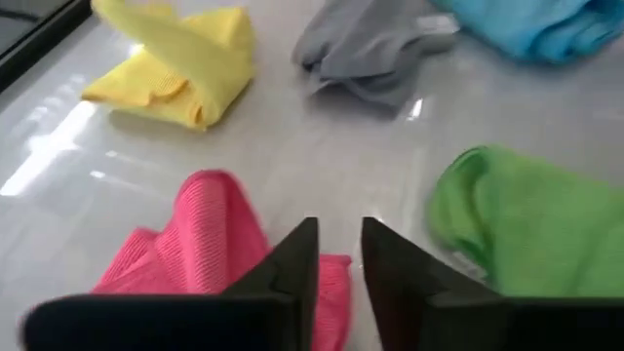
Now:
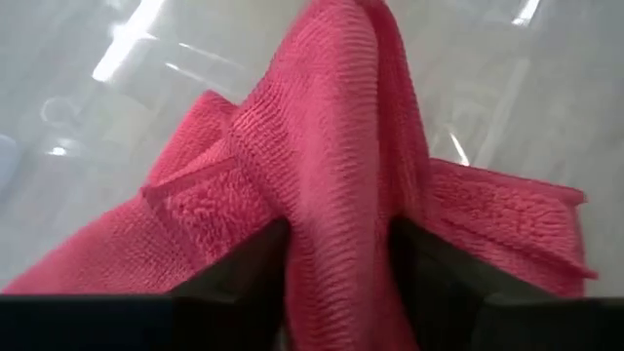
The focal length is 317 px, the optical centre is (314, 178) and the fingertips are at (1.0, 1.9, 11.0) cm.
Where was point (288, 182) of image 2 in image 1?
[182, 274]
